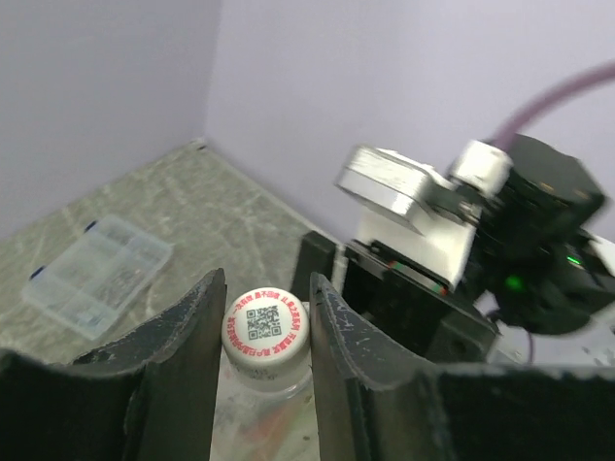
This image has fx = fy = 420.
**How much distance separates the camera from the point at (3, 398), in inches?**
1.4 inches.

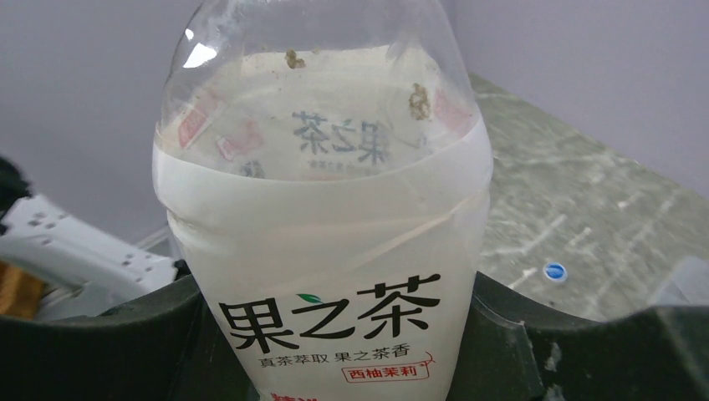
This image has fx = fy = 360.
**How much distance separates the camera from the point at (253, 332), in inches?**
3.1 inches.

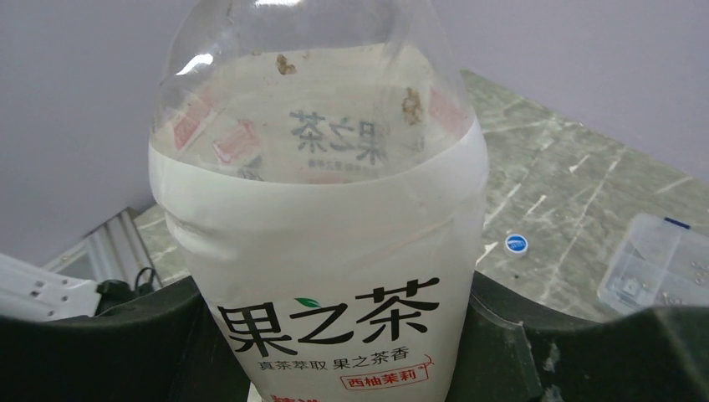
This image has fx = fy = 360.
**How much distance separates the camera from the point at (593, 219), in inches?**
20.3 inches.

